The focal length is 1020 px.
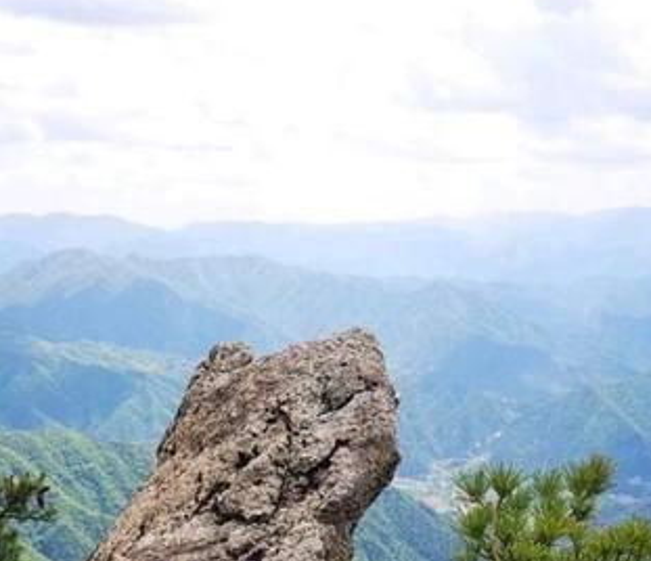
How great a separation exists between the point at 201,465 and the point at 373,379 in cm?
219

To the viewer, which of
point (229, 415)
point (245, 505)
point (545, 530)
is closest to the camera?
point (545, 530)

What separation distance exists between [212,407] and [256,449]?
6.41 ft

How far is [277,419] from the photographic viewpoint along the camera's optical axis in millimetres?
11493

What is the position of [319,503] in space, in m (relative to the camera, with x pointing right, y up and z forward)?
(-0.06, -2.21, 9.97)

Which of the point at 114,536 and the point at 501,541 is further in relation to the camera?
the point at 114,536

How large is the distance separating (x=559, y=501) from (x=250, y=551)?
116 inches

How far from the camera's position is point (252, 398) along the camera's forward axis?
1226cm

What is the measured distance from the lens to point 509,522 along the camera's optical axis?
870cm

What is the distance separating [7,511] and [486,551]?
2615 cm

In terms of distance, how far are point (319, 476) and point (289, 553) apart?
1.21 m

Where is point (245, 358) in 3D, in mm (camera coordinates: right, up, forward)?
(-1090, -1109, 14001)

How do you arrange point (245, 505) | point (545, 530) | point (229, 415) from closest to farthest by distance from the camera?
point (545, 530) < point (245, 505) < point (229, 415)

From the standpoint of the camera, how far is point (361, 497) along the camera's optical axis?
10330 mm

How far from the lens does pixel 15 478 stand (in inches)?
1275

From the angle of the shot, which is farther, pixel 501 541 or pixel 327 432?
pixel 327 432

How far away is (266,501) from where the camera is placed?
400 inches

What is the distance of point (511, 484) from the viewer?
9.10 meters

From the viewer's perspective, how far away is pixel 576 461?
920 cm

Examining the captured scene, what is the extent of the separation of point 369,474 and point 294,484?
0.79 metres

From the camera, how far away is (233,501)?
33.9 feet

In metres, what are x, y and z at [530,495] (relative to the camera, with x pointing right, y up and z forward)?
(1.84, -1.94, 9.09)
